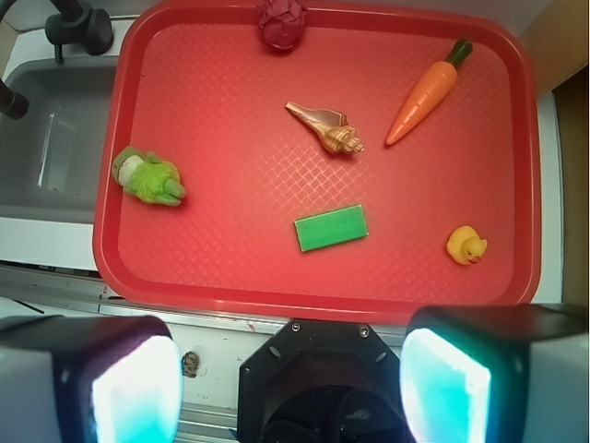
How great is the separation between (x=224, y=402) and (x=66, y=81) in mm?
393

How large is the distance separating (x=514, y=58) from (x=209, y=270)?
1.226 ft

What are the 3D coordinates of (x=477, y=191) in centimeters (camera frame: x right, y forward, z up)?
(19.0, 28.4, 3.3)

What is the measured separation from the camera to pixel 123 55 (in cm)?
30.2

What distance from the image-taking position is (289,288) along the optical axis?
0.286 metres

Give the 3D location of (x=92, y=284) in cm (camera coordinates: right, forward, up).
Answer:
(-19.5, 30.7, -6.1)

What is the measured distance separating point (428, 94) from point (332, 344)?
0.246 m

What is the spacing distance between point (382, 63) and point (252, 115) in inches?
5.60

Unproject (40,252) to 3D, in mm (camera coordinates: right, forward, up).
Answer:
(-260, 313, -29)

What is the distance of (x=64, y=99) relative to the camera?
1.087ft

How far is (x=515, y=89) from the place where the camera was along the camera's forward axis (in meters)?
0.285

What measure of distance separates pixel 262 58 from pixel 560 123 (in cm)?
31.8

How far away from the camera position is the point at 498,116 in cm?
28.9

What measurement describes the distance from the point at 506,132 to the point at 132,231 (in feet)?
1.264

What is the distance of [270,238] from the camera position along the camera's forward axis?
0.291 metres

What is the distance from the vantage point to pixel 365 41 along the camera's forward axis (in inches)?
11.94

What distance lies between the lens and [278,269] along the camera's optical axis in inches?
11.33

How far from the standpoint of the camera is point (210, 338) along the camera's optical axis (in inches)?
11.44
